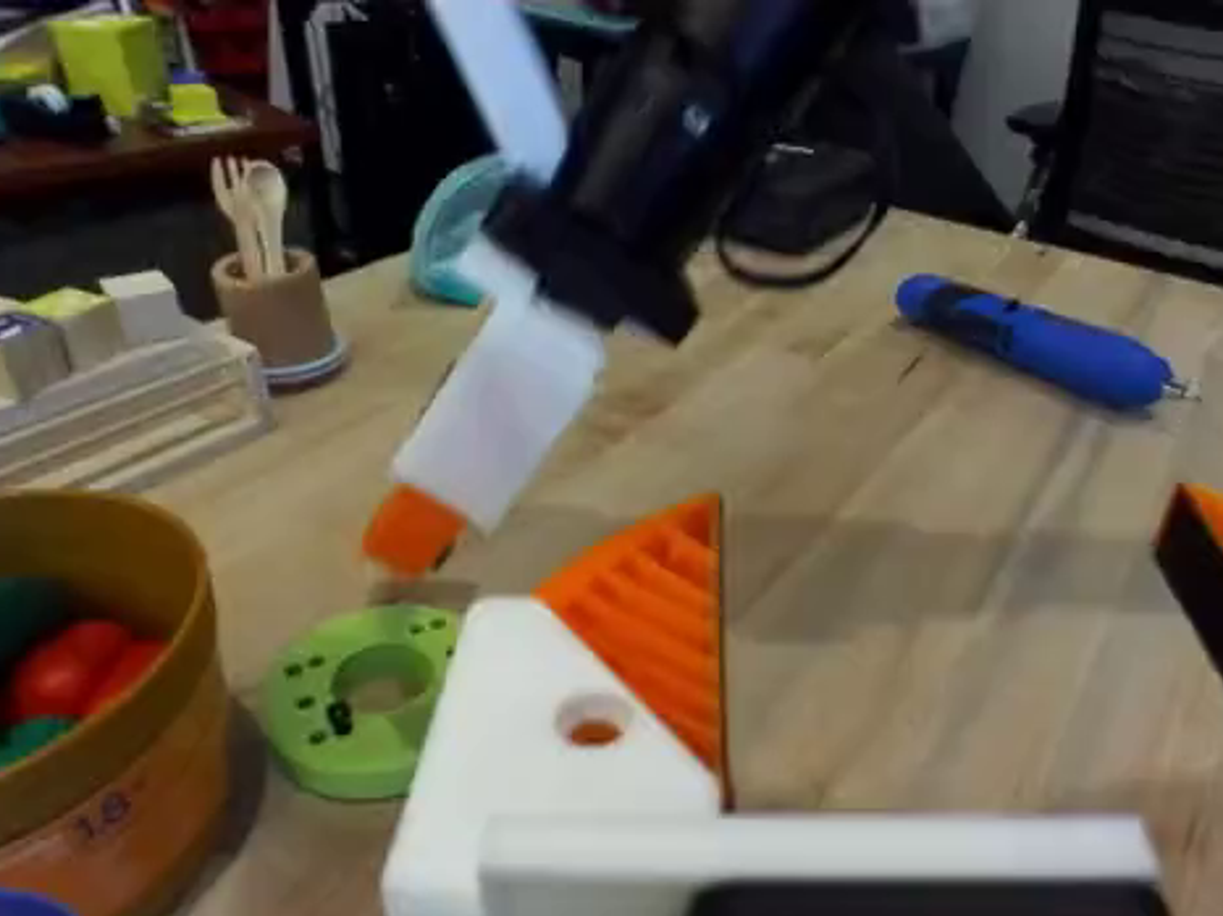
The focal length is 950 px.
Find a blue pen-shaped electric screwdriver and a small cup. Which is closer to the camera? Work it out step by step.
Blue pen-shaped electric screwdriver: at (1077, 355), depth ≈ 63.6 cm
Small cup: at (274, 305), depth ≈ 56.1 cm
Depths: 56.1 < 63.6
Closer to the camera: small cup
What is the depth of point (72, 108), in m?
1.26
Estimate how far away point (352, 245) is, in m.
2.54
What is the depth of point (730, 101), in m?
0.27
